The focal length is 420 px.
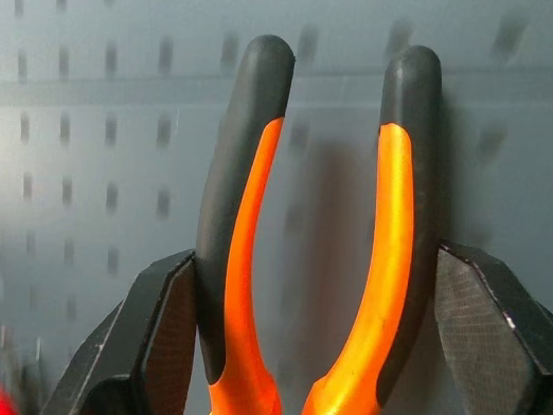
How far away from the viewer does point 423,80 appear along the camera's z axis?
0.09 m

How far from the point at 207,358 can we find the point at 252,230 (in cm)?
2.9

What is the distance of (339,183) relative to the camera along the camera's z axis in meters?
0.12

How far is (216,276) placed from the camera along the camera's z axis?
0.09 meters

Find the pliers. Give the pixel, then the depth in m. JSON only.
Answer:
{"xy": [385, 249], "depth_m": 0.087}

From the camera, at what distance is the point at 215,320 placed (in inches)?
3.40

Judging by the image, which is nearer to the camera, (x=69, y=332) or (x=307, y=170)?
(x=307, y=170)

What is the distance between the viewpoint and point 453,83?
105mm

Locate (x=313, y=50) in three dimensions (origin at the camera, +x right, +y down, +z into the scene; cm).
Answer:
(1.0, -4.4, 11.9)

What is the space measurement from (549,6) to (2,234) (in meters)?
0.20

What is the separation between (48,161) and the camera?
0.16 metres

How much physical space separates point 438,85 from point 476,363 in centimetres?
5.8

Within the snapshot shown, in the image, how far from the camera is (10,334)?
17.3cm

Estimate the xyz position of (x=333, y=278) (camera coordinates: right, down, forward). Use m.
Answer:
(0.016, 0.020, 0.119)

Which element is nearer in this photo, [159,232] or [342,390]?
[342,390]

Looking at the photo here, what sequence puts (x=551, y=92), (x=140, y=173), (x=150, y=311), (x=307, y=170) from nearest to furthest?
1. (x=150, y=311)
2. (x=551, y=92)
3. (x=307, y=170)
4. (x=140, y=173)

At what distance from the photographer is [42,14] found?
0.16 m

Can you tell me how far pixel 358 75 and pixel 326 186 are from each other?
31 mm
